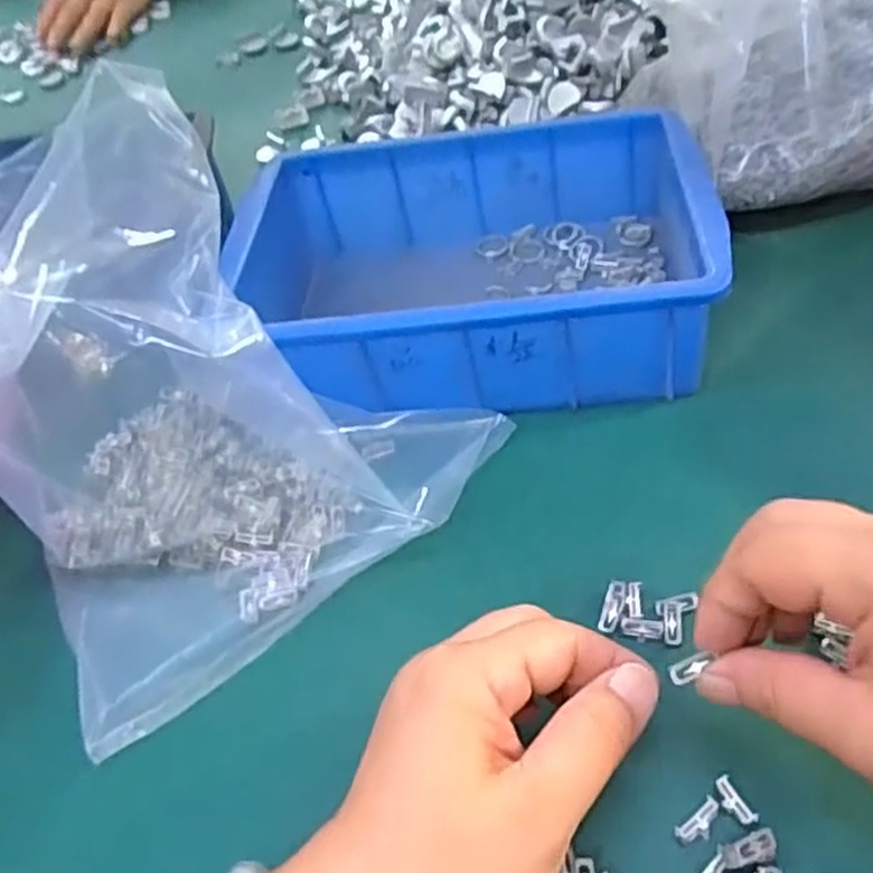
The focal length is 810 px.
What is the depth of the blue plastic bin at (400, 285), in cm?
43.4
